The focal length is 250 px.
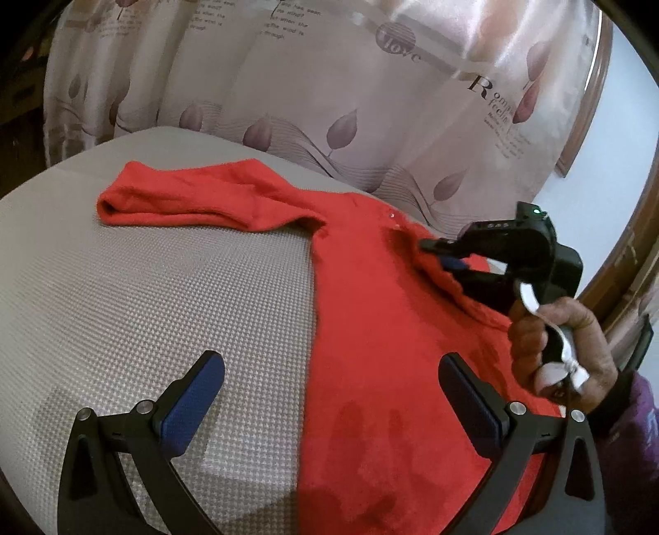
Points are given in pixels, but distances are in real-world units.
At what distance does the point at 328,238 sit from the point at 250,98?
36.9 centimetres

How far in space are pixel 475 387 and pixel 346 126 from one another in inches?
19.50

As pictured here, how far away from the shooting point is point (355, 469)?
109 mm

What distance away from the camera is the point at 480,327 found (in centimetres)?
26.6

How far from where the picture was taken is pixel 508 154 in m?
0.422

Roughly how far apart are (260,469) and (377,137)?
0.522 metres

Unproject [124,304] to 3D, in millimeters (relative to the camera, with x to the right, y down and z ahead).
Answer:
(-133, 17, 127)

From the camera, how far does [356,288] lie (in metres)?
0.224

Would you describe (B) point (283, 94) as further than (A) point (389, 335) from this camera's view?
Yes

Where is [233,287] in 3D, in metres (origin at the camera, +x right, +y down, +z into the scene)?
(-0.071, 0.007, 0.182)

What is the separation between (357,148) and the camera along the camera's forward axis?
46.4 centimetres

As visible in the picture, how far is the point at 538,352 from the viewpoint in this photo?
13.7 centimetres

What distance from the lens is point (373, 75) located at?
366mm

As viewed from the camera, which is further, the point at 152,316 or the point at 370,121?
the point at 370,121

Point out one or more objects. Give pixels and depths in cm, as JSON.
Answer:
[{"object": "red knit sweater", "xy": [371, 288], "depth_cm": 23.3}, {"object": "grey textured mat", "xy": [165, 288], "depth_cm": 15.2}, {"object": "pale curtain", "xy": [330, 82], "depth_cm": 38.0}]

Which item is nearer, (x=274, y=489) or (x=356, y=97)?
(x=274, y=489)

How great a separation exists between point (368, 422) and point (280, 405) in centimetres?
5.3

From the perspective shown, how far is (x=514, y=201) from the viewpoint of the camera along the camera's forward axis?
1.600 ft
